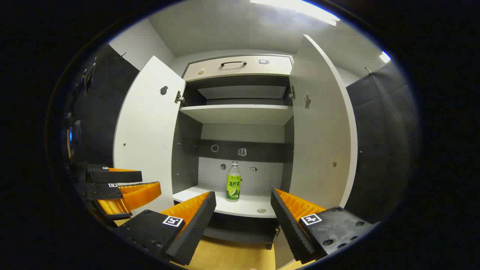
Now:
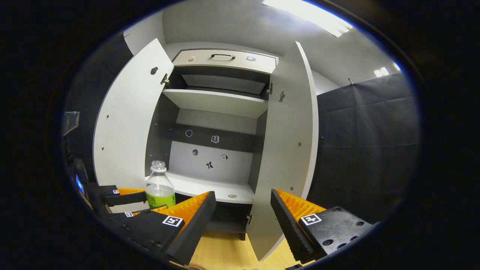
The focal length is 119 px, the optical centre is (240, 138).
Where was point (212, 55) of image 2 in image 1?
[222, 64]
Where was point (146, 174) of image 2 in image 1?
[174, 191]
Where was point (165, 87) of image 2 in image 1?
[182, 105]
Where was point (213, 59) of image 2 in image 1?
[224, 68]
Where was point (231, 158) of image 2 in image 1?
[260, 170]
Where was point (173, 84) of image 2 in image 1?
[190, 100]
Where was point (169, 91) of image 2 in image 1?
[186, 109]
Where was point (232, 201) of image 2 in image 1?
[261, 216]
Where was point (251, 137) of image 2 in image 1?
[279, 146]
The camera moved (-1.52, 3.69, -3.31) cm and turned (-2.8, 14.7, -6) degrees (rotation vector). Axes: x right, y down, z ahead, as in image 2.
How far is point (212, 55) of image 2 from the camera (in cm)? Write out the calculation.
Match in image 1: (222, 64)
Lens distortion: too large to triangulate
Estimated depth ≈ 41.7 cm
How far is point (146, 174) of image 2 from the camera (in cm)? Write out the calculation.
Match in image 1: (174, 191)
Lens distortion: too large to triangulate
Estimated depth ≈ 36.9 cm
